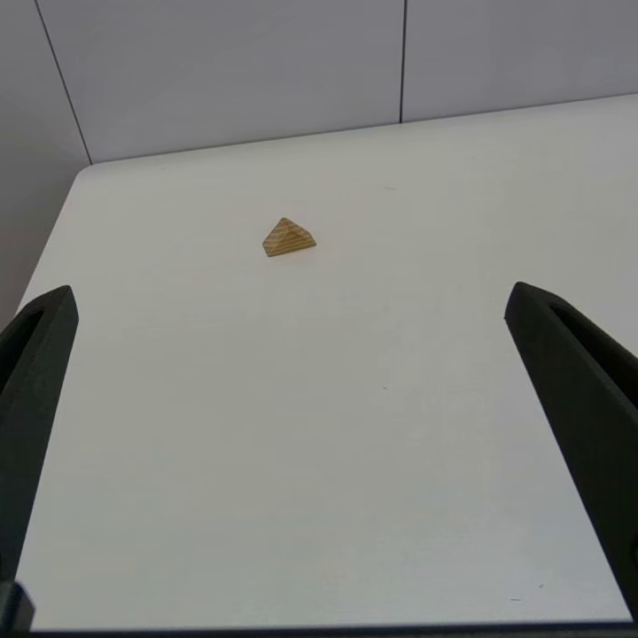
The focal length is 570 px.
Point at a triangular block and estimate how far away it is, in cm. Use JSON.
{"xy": [287, 237], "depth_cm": 54.5}
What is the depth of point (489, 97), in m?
0.690
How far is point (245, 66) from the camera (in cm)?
65.4
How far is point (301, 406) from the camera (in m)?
0.405
